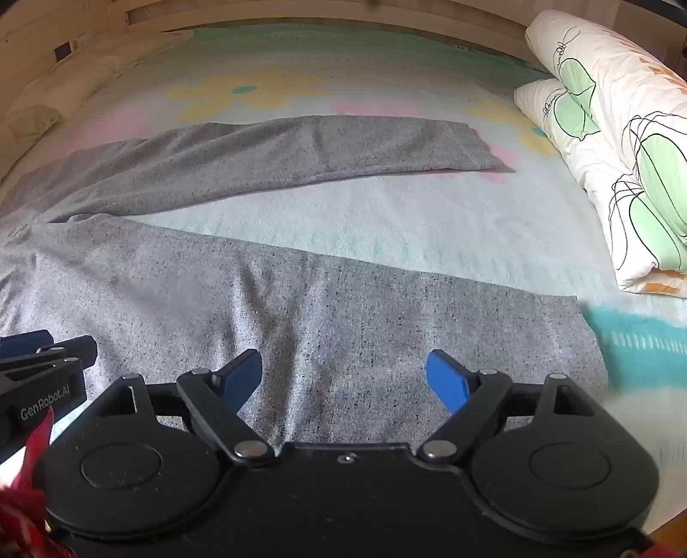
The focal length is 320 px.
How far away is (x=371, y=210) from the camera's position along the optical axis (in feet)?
1.09

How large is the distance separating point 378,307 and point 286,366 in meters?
0.09

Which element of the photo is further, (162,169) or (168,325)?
(162,169)

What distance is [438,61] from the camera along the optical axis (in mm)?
654

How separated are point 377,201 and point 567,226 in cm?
26.2

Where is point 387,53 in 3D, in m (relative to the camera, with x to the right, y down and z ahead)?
(0.097, -0.589, 0.648)

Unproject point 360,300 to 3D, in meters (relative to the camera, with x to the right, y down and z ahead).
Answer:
(0.009, 0.011, 0.266)

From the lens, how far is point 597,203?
0.35 metres

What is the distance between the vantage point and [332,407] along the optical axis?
21.0 centimetres

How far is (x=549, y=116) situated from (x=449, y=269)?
0.44m

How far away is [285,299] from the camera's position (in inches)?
10.20

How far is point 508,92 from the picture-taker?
599 millimetres

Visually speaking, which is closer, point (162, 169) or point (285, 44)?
point (162, 169)

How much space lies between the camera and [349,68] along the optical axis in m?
0.57

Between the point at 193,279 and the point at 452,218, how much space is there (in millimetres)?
271

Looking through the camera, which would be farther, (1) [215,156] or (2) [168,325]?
(1) [215,156]

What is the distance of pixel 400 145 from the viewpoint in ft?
1.31

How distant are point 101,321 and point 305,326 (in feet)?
0.62

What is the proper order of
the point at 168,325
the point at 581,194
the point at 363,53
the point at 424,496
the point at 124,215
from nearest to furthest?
1. the point at 424,496
2. the point at 168,325
3. the point at 124,215
4. the point at 581,194
5. the point at 363,53

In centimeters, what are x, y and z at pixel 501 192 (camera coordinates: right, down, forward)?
(19.8, -12.3, 37.1)

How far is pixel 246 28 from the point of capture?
741mm

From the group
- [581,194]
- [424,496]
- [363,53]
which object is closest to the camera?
[424,496]

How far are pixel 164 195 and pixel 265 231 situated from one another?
0.14 meters
